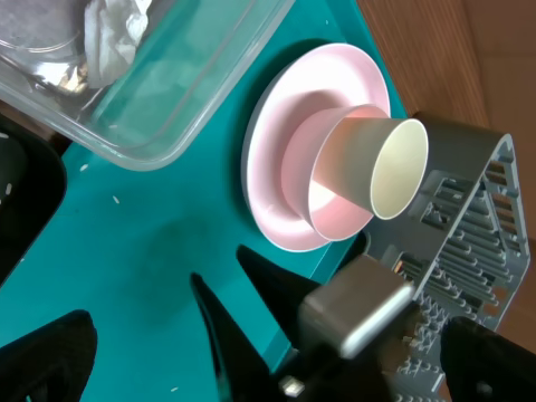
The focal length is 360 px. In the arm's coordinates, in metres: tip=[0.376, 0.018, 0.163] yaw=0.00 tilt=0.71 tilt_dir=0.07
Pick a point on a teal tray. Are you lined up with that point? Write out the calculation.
Teal tray: pixel (116, 252)
Spot straight below the gripper: (81, 169)
Offset right in the image: about 0.011 m
Offset up in the image: about -0.063 m
Image right, in the arm's axes = (cos(yaw), sin(yaw)) = (cos(0.00), sin(0.00)) = (1.000, 0.000)
Image up, in the arm's axes = (-sin(yaw), cos(yaw)) = (0.000, 1.000)
Move = offset right * image right + offset up * image up = 0.011 * (1.000, 0.000) + (-0.063) * (0.000, 1.000) = (0.011, -0.063) m
Target = tip + move = (0.376, 0.018) + (0.011, -0.063) = (0.387, -0.045) m
Length of the move = sqrt(0.011^2 + (-0.063)^2) = 0.064 m
Lined up (within 0.02 m)? 0.064 >= 0.02, so no
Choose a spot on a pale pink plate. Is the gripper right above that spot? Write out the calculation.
Pale pink plate: pixel (332, 78)
Spot straight below the gripper: (81, 169)
Offset right in the image: about 0.202 m
Offset up in the image: about 0.043 m
Image right, in the arm's axes = (cos(yaw), sin(yaw)) = (cos(0.00), sin(0.00)) = (1.000, 0.000)
Image up, in the arm's axes = (-sin(yaw), cos(yaw)) = (0.000, 1.000)
Move = offset right * image right + offset up * image up = 0.202 * (1.000, 0.000) + 0.043 * (0.000, 1.000) = (0.202, 0.043) m
Target = tip + move = (0.376, 0.018) + (0.202, 0.043) = (0.578, 0.061) m
Length of the move = sqrt(0.202^2 + 0.043^2) = 0.207 m
Lined up (within 0.02 m)? 0.207 >= 0.02, so no
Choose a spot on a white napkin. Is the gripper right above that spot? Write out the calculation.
White napkin: pixel (116, 17)
Spot straight below the gripper: (81, 169)
Offset right in the image: about 0.019 m
Offset up in the image: about 0.080 m
Image right, in the arm's axes = (cos(yaw), sin(yaw)) = (cos(0.00), sin(0.00)) = (1.000, 0.000)
Image up, in the arm's axes = (-sin(yaw), cos(yaw)) = (0.000, 1.000)
Move = offset right * image right + offset up * image up = 0.019 * (1.000, 0.000) + 0.080 * (0.000, 1.000) = (0.019, 0.080) m
Target = tip + move = (0.376, 0.018) + (0.019, 0.080) = (0.395, 0.098) m
Length of the move = sqrt(0.019^2 + 0.080^2) = 0.082 m
Lined up (within 0.02 m)? 0.082 >= 0.02, so no
